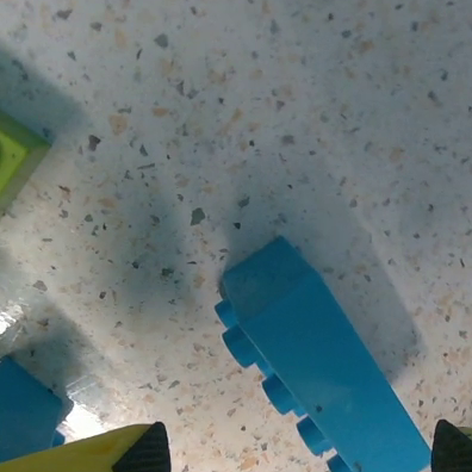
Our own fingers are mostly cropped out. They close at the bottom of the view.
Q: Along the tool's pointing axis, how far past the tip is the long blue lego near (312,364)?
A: 0.5 inches
